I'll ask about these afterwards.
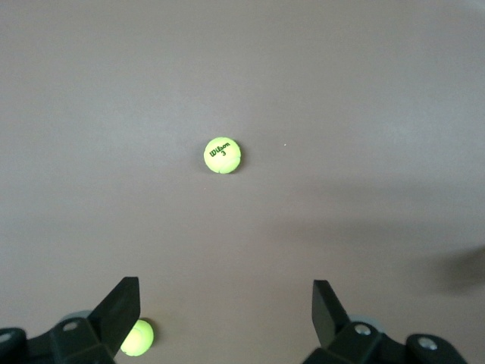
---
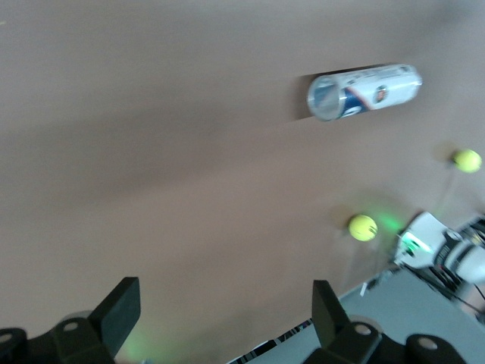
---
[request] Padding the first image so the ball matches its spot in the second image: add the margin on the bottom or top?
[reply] top
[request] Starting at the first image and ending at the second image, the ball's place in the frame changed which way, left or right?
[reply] right
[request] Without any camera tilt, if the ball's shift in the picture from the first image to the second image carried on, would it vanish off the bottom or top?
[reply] bottom
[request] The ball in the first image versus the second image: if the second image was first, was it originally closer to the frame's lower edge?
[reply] yes
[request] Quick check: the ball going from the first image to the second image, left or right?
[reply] right
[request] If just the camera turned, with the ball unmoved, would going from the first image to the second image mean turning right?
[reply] no
